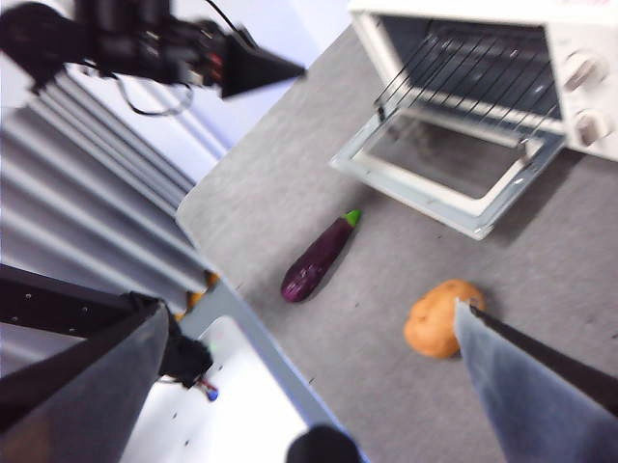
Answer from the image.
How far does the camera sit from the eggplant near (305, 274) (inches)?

approximately 23.6 in

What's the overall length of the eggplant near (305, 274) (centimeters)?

approximately 17.2 cm

